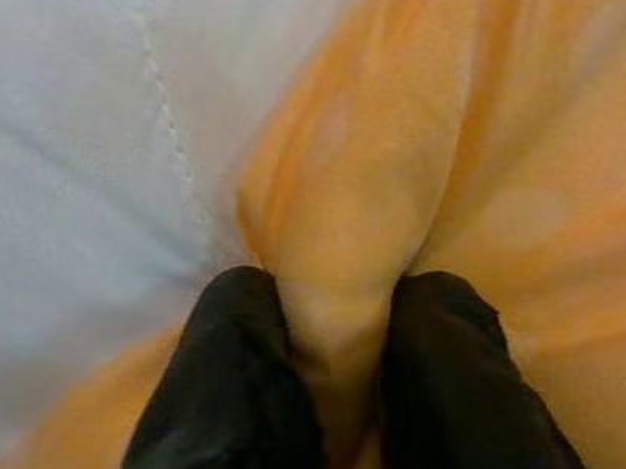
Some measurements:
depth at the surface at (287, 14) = 0.089 meters
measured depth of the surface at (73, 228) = 0.096 meters
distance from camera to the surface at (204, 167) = 0.093 meters
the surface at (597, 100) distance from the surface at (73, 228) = 0.078 meters
